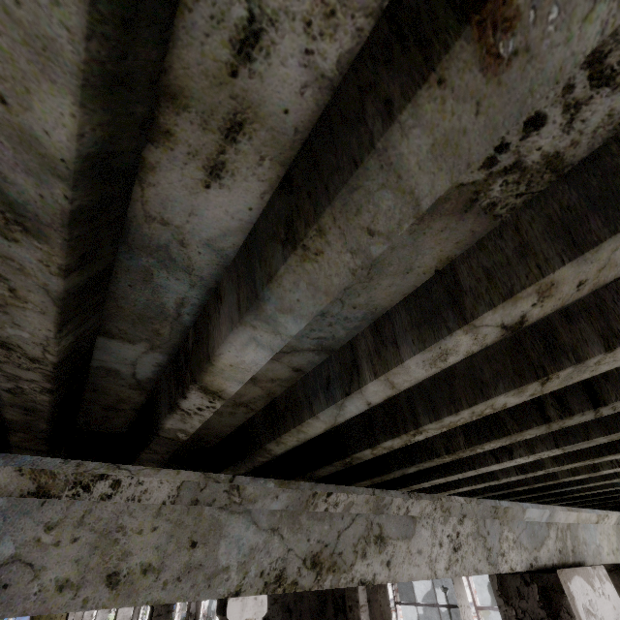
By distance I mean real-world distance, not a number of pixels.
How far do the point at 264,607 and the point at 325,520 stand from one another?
6621mm

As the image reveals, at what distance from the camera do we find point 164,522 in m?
1.18

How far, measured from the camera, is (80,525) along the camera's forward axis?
106 centimetres

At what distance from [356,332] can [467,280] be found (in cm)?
42

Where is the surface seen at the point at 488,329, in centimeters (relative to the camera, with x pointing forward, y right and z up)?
(86, 49, -5)

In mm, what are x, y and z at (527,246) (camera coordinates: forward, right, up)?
(735, 516, 150)

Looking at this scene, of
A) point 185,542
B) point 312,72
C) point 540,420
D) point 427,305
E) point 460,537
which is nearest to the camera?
point 312,72

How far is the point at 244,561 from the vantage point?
51.1 inches

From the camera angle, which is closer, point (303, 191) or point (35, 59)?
point (35, 59)

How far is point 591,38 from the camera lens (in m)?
0.38

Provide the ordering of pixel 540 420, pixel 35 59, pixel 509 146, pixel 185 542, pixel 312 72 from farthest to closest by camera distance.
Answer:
pixel 540 420, pixel 185 542, pixel 509 146, pixel 312 72, pixel 35 59

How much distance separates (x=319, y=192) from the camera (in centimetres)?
57

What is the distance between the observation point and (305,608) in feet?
28.4

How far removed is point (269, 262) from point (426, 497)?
1864mm

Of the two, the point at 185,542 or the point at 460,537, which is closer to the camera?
the point at 185,542

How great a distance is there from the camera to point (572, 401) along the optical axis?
1415mm

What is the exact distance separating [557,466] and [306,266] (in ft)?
8.72

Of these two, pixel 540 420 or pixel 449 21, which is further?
pixel 540 420

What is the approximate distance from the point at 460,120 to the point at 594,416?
1.65m

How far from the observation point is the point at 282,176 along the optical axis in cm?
67

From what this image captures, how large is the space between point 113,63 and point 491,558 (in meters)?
3.00

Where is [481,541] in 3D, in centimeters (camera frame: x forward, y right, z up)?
(207, 115, -155)

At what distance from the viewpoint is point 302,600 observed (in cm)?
886
